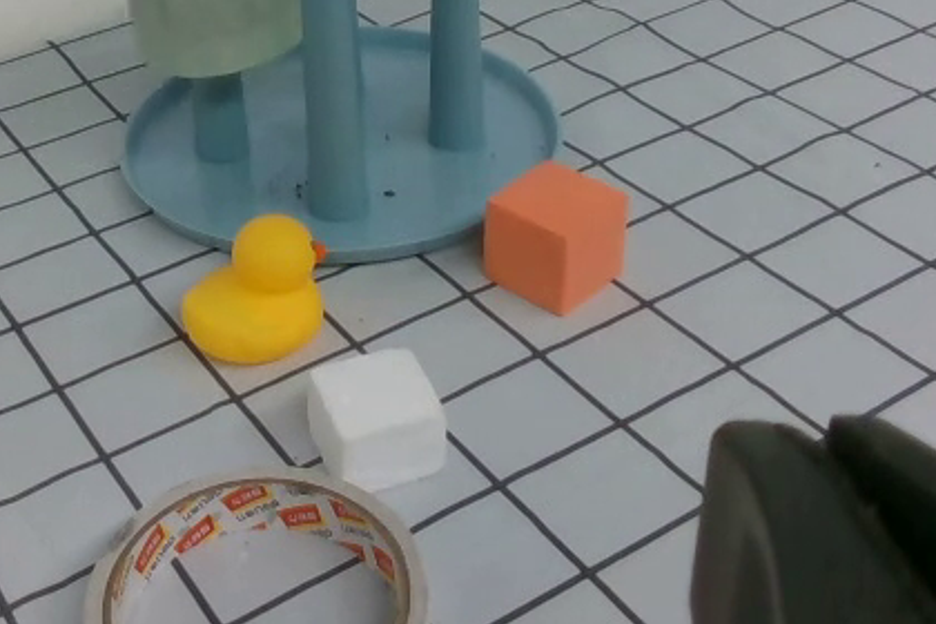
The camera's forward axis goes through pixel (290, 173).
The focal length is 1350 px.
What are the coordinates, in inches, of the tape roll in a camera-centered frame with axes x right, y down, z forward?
(0.1, 3.9, 16.1)
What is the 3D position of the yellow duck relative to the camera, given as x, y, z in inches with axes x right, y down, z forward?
(-0.5, 1.9, 18.8)
